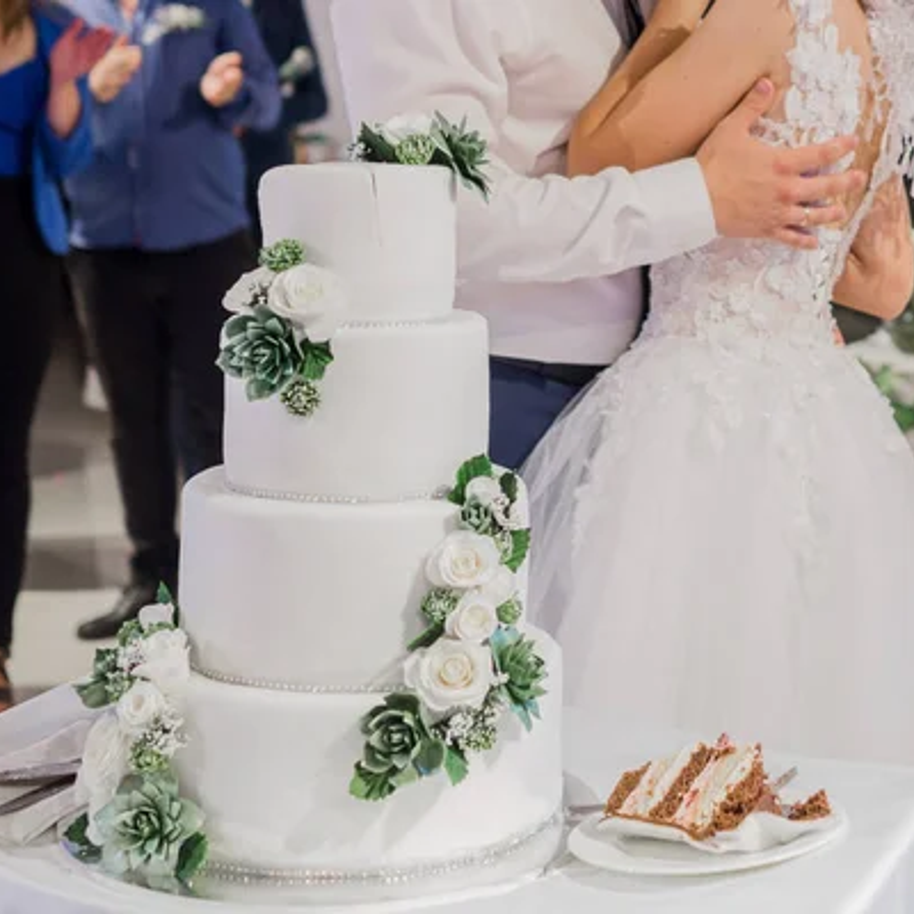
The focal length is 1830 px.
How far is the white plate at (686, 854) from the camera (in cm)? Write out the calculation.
Endpoints: (566, 841), (831, 841)
Actual size ≈ 21.6 cm
Size in the image = 831 - 566 = 265 px
Distance = focal length × actual size / size in the image = 1830 × 21.6 / 265 = 149.2 cm
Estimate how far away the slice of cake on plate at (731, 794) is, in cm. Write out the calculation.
Endpoints: (604, 813), (830, 806)
Actual size ≈ 19.1 cm
Size in the image = √((830 - 604)² + (813 - 806)²) = 226 px
Distance = focal length × actual size / size in the image = 1830 × 19.1 / 226 = 154.7 cm
